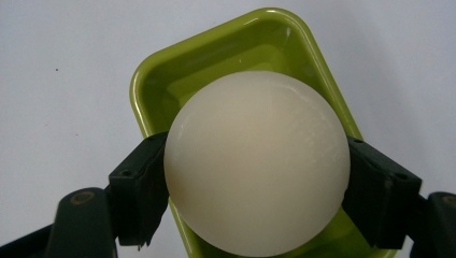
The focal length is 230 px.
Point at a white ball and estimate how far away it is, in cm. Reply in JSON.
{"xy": [257, 155], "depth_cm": 7.3}
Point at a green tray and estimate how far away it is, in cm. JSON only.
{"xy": [264, 41], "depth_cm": 12.4}
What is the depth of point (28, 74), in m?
0.157
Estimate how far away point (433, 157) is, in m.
0.134
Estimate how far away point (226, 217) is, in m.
0.075
